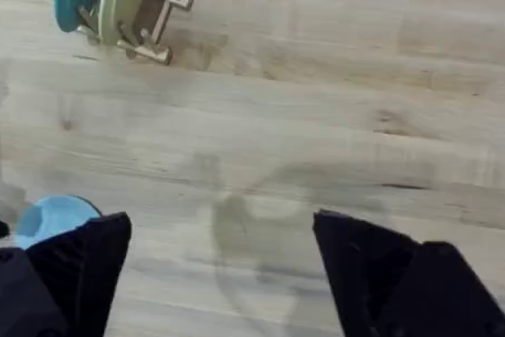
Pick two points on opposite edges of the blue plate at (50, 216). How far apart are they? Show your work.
True size ≈ 9.7 cm
Edge pixels: (16, 230), (89, 201)
Apparent size = sqrt((89 - 16)^2 + (230 - 201)^2) = 79 px
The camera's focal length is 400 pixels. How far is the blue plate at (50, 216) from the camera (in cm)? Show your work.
Depth = focal length * true size / apparent size = 400 * 9.7 / 79 = 49.1 cm
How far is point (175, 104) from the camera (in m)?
0.484
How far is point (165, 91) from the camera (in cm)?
48.5
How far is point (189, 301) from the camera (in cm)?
48.5
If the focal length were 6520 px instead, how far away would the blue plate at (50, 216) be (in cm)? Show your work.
Depth = focal length * true size / apparent size = 6520 * 9.7 / 79 = 800.6 cm
